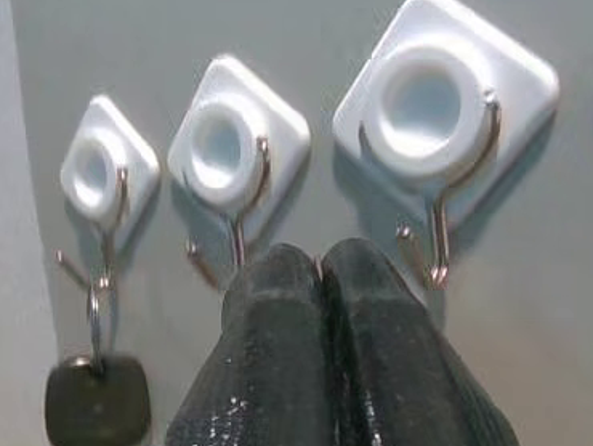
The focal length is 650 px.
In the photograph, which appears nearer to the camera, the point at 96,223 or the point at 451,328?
the point at 451,328

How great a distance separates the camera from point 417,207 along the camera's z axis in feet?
0.49

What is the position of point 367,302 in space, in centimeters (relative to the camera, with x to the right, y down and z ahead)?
(0.8, 0.9, 7.7)

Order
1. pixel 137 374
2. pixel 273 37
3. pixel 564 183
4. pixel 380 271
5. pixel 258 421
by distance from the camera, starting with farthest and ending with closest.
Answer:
pixel 137 374 → pixel 273 37 → pixel 564 183 → pixel 380 271 → pixel 258 421

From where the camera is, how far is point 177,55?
0.639ft

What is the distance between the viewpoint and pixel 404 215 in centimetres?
15.1

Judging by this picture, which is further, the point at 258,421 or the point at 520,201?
the point at 520,201

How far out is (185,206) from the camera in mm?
199

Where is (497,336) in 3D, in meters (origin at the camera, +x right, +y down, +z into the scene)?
(0.042, 0.024, 0.140)

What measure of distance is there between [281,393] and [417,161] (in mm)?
90

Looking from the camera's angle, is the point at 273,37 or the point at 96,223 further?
the point at 96,223

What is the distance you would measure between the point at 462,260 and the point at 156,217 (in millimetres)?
104

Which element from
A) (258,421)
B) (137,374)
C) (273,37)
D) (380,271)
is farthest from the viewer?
(137,374)

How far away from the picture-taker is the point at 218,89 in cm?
18.0

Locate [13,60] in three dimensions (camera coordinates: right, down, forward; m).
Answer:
(-0.115, -0.066, 0.259)

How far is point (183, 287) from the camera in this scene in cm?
20.4

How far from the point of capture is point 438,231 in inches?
5.74

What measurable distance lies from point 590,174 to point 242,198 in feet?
0.28

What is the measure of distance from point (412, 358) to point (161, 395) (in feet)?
0.53

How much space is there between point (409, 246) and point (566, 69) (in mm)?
49

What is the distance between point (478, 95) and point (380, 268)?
6.1 centimetres

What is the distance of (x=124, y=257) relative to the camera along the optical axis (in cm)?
22.0

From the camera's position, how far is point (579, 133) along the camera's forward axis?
0.13m
